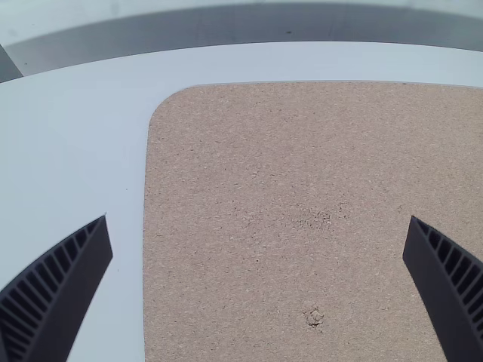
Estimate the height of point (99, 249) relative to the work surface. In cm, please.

17.2 cm

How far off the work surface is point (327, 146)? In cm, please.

0.0 cm

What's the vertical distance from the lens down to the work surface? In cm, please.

29.0 cm

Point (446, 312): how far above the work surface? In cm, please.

18.7 cm

